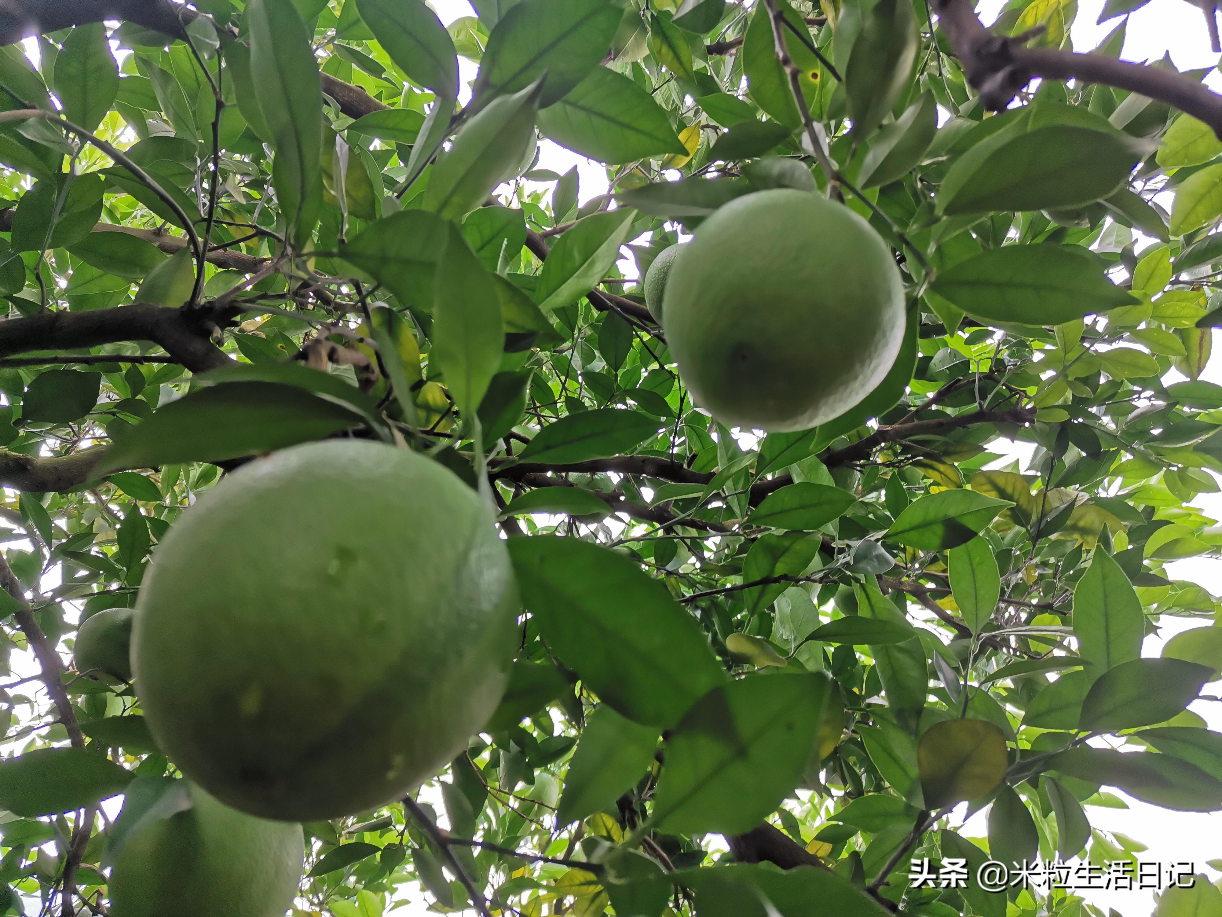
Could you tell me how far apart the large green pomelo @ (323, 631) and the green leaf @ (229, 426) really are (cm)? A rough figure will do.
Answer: I'd say 7 centimetres.
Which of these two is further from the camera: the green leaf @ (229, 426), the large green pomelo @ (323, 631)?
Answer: The green leaf.
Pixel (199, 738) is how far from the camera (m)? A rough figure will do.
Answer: Roughly 0.20 metres from the viewpoint.
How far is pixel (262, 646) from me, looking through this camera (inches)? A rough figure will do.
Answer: 8 inches or so.
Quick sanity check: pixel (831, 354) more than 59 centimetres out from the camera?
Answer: No.
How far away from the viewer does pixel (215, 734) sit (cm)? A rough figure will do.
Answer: Around 20 centimetres.
